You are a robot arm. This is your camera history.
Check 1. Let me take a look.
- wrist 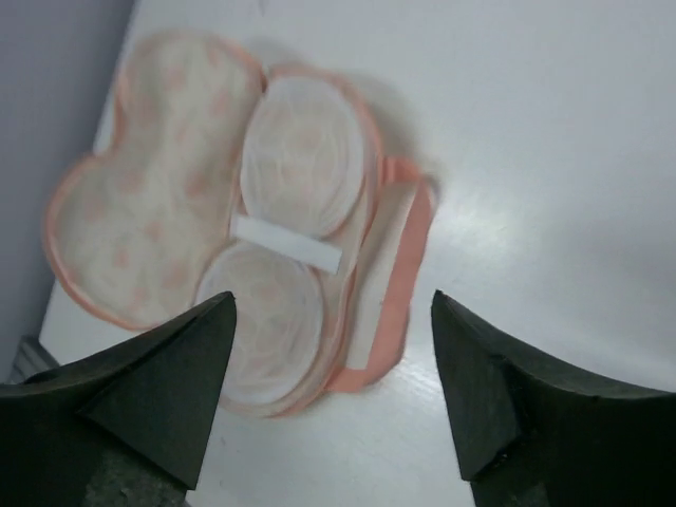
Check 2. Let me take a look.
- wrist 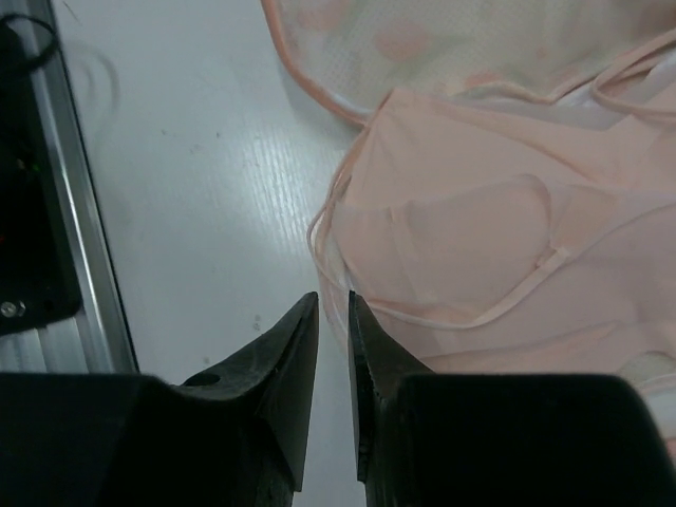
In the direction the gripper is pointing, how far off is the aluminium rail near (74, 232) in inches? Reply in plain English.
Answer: That'd be 3.7 inches.
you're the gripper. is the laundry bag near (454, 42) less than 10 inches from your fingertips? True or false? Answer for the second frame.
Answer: true
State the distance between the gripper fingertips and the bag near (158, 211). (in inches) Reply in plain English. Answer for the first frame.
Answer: About 14.4 inches from the bag near (158, 211).
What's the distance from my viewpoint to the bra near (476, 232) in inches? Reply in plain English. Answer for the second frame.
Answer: About 7.2 inches.
